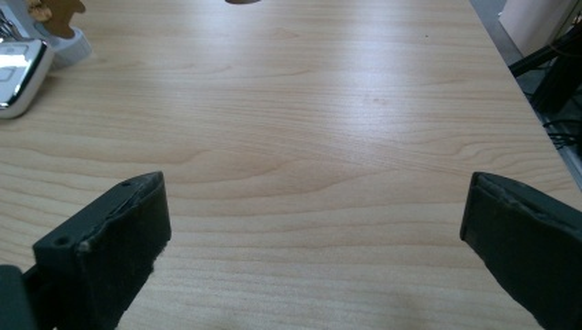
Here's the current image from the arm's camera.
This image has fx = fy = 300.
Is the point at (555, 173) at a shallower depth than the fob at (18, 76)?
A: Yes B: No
A
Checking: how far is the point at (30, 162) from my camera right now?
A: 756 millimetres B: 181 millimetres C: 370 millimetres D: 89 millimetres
B
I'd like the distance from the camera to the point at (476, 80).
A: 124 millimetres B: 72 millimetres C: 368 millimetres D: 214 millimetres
D
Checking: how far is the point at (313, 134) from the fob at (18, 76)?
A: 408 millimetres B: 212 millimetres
B
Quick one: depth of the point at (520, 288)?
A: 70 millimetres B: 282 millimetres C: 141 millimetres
A
